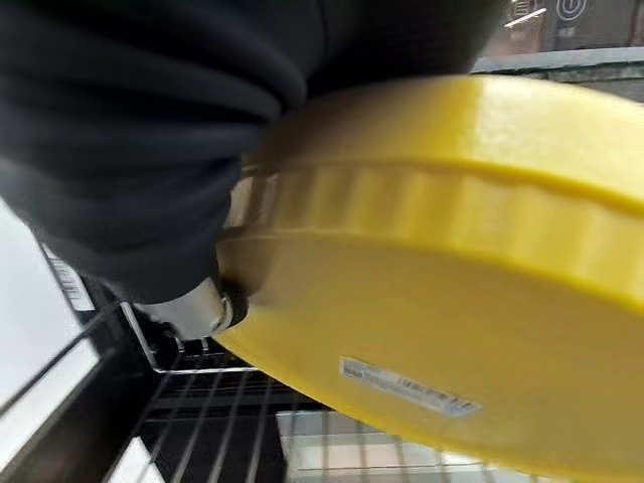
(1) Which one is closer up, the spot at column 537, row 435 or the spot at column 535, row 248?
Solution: the spot at column 535, row 248
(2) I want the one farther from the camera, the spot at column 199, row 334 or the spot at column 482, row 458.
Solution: the spot at column 482, row 458
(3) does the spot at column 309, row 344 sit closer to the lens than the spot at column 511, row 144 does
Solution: no
